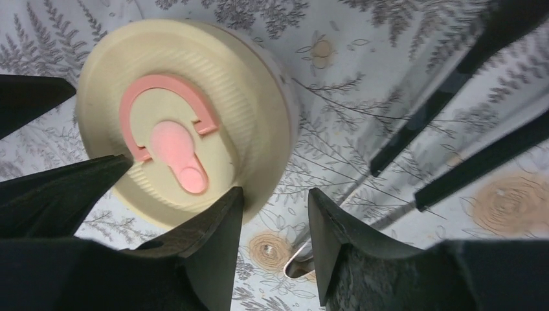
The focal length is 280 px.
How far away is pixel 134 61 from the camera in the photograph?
135 millimetres

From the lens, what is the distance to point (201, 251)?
0.069m

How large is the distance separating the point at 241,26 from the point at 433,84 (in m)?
0.120

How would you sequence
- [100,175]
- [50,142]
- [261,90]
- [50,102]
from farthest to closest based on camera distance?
[50,142] > [50,102] > [100,175] > [261,90]

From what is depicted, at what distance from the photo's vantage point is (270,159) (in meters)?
0.135

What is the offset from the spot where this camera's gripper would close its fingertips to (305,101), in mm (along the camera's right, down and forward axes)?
(19, -56, 33)

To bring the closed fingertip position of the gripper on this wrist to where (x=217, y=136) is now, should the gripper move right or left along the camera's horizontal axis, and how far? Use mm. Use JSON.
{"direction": "left", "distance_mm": 28}

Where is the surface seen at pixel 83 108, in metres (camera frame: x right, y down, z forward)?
(-0.103, -0.027, 0.147)

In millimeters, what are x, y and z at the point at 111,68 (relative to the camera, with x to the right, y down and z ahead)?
(-82, -45, 137)

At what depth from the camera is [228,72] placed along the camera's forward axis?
0.124 m

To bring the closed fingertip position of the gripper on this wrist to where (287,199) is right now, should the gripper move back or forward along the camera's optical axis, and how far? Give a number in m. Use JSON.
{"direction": "forward", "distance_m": 0.063}

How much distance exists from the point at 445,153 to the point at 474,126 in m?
0.022

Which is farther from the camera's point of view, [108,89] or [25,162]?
[25,162]

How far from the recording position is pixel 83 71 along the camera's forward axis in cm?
14.0

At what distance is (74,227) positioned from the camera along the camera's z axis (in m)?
0.151

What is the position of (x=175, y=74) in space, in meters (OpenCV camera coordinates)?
(-0.048, -0.040, 0.131)

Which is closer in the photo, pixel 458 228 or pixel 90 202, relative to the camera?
pixel 90 202

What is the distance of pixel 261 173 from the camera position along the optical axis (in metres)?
0.139

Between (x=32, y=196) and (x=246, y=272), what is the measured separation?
0.176 m

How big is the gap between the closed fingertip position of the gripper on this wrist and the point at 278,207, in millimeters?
71

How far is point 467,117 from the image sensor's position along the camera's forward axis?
16.2 centimetres

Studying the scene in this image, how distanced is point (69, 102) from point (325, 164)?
0.708ft

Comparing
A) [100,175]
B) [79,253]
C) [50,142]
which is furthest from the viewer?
[50,142]

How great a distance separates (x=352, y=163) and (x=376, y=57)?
6.8 cm

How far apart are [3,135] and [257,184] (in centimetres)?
15.8

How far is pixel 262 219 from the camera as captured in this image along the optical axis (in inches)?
8.88
